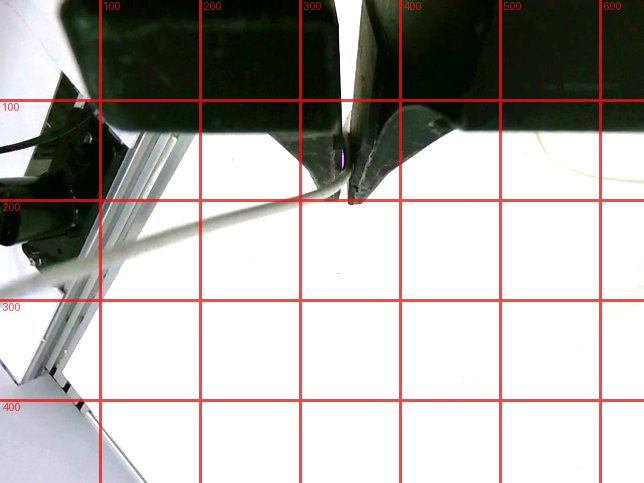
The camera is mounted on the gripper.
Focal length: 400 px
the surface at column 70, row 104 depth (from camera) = 38.9 centimetres
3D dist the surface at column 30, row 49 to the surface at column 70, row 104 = 6.7 centimetres
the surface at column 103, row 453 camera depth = 50.8 centimetres
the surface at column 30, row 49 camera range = 39.0 centimetres
